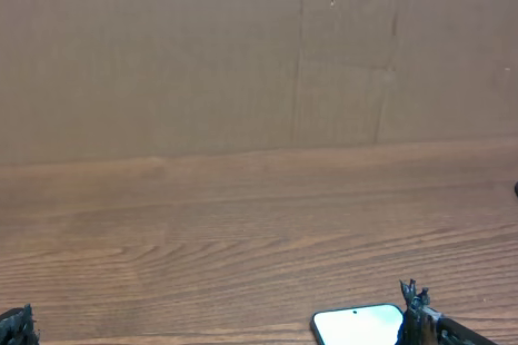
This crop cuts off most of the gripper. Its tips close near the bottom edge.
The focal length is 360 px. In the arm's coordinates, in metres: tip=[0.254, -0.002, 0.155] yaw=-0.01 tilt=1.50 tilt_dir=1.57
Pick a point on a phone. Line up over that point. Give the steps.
Phone: pixel (357, 329)
Going straight down, the gripper lands: below the picture
Gap right in the picture ≈ 0.113 m
Gap up in the picture ≈ 0.131 m
Picture right, in the arm's axes = (cos(yaw), sin(yaw)) = (cos(-0.01), sin(-0.01)) = (1.000, -0.010)
Picture up, in the arm's axes = (-sin(yaw), cos(yaw)) = (0.010, 1.000)
Move = gap right × picture right + gap up × picture up = 0.113 × (1.000, -0.010) + 0.131 × (0.010, 1.000) = (0.114, 0.130) m
Target = tip + move = (0.254, -0.002) + (0.114, 0.130) = (0.368, 0.128) m
Distance to move = √(0.114² + 0.130²) = 0.173 m
Lined up before moving (within 0.02 m)? 0.173 ≥ 0.02, so no
